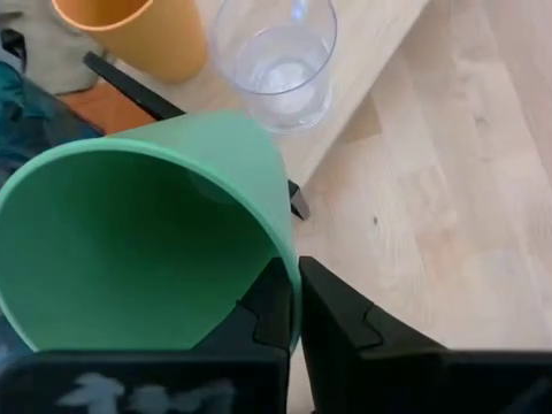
1. Give the range difference of pixel (342, 239) relative to pixel (33, 248). Measure in mm.
314mm.
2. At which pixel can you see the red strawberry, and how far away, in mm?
Not in the image.
3. Locate a green cup and estimate the distance from the camera (mm).
(135, 235), 155mm
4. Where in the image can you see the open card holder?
Not found.
